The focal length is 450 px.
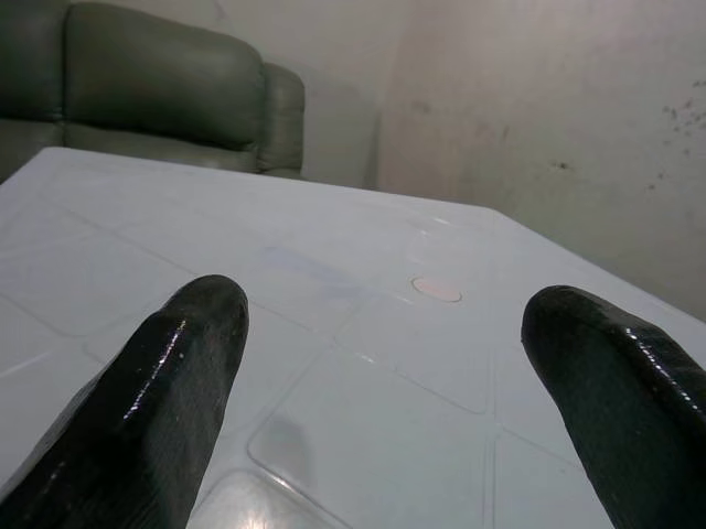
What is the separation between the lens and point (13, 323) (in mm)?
235

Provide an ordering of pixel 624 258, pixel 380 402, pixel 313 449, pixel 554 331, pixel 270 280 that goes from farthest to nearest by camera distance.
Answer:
1. pixel 624 258
2. pixel 270 280
3. pixel 380 402
4. pixel 313 449
5. pixel 554 331

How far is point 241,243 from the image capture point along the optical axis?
428 millimetres

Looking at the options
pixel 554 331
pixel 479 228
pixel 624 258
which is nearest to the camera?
pixel 554 331

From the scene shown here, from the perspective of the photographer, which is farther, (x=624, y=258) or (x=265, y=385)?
(x=624, y=258)

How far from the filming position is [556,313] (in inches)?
3.59

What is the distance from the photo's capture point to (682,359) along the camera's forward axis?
0.224 feet

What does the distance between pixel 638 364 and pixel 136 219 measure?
43.9 cm

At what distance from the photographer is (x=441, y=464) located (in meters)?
0.21

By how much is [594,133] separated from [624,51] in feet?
0.56

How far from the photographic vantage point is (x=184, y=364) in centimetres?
6.8

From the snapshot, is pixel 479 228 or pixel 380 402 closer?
pixel 380 402

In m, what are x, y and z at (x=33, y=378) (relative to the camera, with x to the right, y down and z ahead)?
(-0.151, 0.053, 0.203)

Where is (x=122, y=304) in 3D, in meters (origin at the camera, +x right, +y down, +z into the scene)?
(-0.150, 0.026, 0.279)

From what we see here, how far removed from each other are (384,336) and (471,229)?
17.88 inches

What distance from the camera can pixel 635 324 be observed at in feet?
0.25

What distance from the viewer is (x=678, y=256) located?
0.83m

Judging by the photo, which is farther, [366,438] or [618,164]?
[618,164]

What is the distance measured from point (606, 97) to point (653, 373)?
1.09 m

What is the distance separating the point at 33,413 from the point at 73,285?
4.74 inches

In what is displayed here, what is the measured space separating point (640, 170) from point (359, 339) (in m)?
0.84

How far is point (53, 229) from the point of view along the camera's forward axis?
356 millimetres

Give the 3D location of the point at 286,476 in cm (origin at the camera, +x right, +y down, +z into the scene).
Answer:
(-3.1, 8.9, 18.6)
